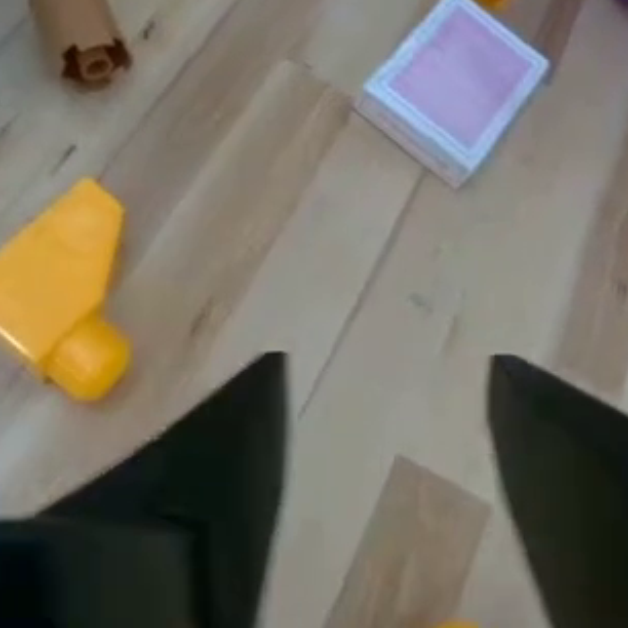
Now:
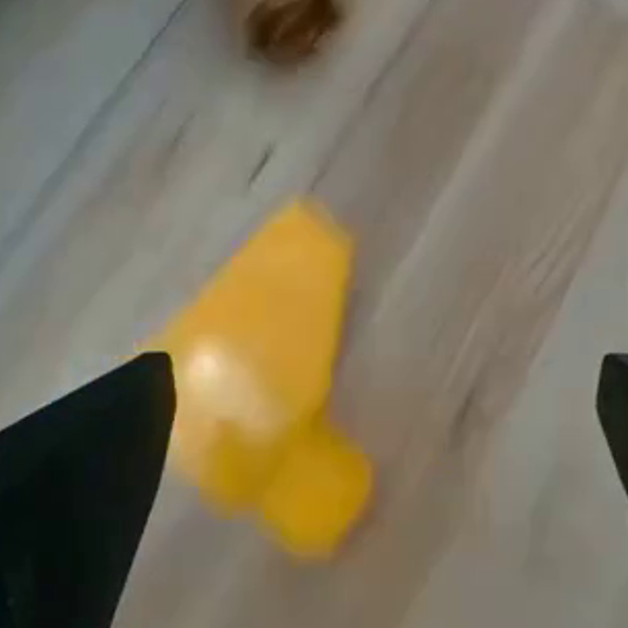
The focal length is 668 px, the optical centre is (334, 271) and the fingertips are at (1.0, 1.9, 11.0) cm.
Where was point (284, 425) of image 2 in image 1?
[70, 317]
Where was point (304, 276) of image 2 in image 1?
[90, 231]
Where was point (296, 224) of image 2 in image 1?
[87, 198]
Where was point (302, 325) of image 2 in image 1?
[87, 258]
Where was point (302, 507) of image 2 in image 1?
[80, 367]
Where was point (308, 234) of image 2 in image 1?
[95, 205]
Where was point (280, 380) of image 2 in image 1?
[69, 290]
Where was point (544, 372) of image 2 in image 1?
[251, 303]
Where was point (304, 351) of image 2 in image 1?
[87, 274]
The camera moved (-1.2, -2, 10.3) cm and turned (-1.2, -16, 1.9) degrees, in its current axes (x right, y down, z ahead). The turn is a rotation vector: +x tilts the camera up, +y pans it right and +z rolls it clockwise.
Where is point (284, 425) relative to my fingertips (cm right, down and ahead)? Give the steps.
Same point in image 1: (70, 317)
Lens distortion: small
Corrected for the turn = (70, 317) rotated by (1.2, 16, -1.9) degrees = (270, 306)
Disparity in y = 306 − 425 = -119 px
Pixels from centre = 306 − 271 = 35 px
Depth = (focal length × move down − pixels from centre × move ahead) ÷ disparity = (668 × (-2) − 35 × 10.3) ÷ (-119) = (-1336 − 360.5) ÷ (-119) = -1696.5 ÷ (-119) = 14.3 cm
Right of the camera = (x − centre x) × depth ÷ focal length = (284 − 334) × 14.3 ÷ 668 = -1.1 cm
Down from the camera = (y − centre y) × depth ÷ focal length = (425 − 271) × 14.3 ÷ 668 = 3.3 cm
From the fingertips = (right, down, depth) − fingertips = (-1.1, 3.3, 14.3) − (1.0, 1.9, 11.0) = (-2.1, 1.4, 3.3) cm
Would closing now pinch that exact spot? no
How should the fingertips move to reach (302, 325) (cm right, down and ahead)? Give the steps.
Same point in image 1: (87, 258)
Lens distortion: small
Corrected for the turn = (87, 258) rotated by (1.2, 16, -1.9) degrees = (283, 250)
Disparity in y = 250 − 325 = -75 px
Pixels from centre = 250 − 271 = -21 px
Depth = (focal length × move down − pixels from centre × move ahead) ÷ disparity = (668 × (-2) − (-21) × 10.3) ÷ (-75) = (-1336 − (-216.3)) ÷ (-75) = -1119.7 ÷ (-75) = 14.9 cm
Right of the camera = (x − centre x) × depth ÷ focal length = (302 − 334) × 14.9 ÷ 668 = -0.7 cm
Down from the camera = (y − centre y) × depth ÷ focal length = (325 − 271) × 14.9 ÷ 668 = 1.2 cm
From the fingertips = (right, down, depth) − fingertips = (-0.7, 1.2, 14.9) − (1.0, 1.9, 11.0) = (-1.7, -0.7, 3.9) cm
Would closing now pinch that exact spot? no
